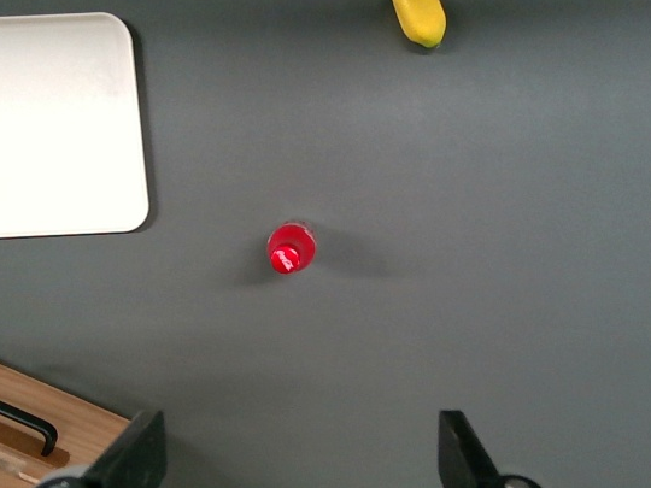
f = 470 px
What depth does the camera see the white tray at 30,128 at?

Roughly 23.6in from the viewpoint.

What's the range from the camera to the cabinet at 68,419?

It's roughly 23.5in from the lens.

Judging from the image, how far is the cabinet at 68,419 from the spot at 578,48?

About 32.2in.

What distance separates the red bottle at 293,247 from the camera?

Close to 18.3in.

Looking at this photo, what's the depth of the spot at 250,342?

It's 25.2in away.

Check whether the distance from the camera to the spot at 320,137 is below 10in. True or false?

false

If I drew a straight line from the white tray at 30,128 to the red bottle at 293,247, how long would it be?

I get 15.9in.

